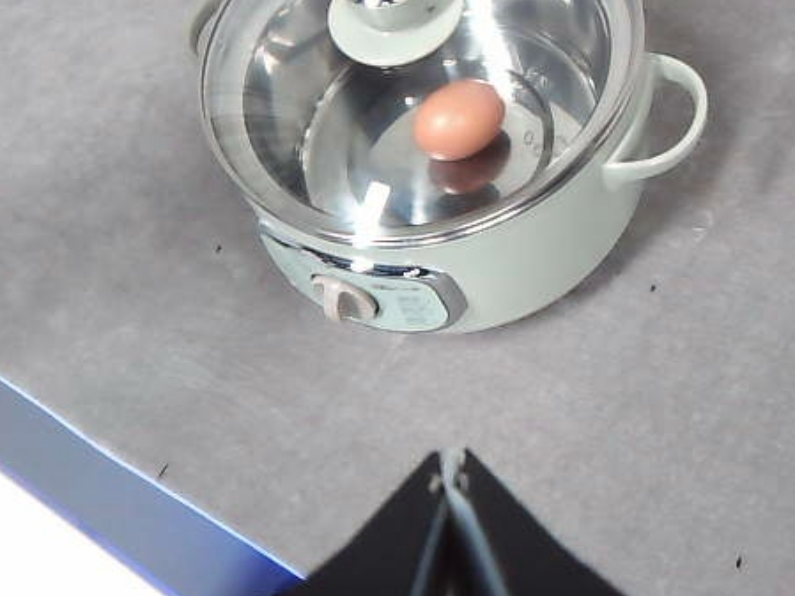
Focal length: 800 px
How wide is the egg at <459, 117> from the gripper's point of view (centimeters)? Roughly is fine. About 6 cm.
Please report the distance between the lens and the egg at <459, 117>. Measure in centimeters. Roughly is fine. 47 cm from the camera.
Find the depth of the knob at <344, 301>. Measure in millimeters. Depth: 431 mm.
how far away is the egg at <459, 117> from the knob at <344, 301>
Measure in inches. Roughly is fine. Straight line: 5 in.
